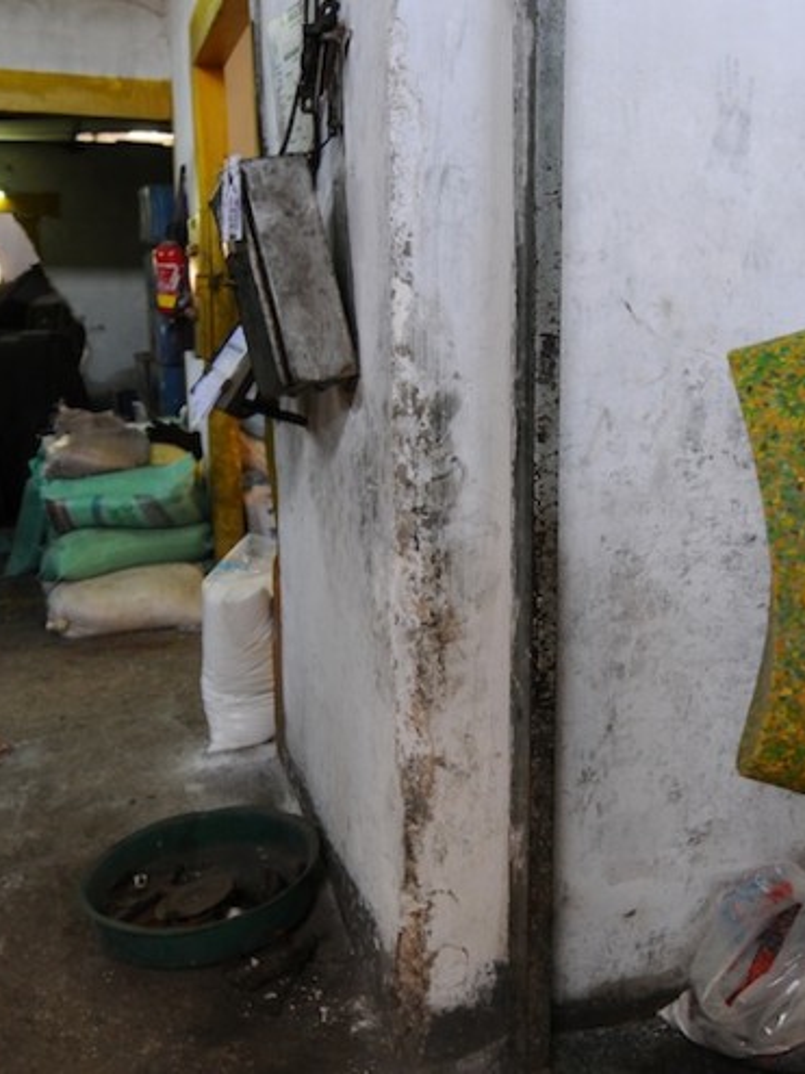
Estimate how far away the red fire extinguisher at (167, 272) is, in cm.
467.6
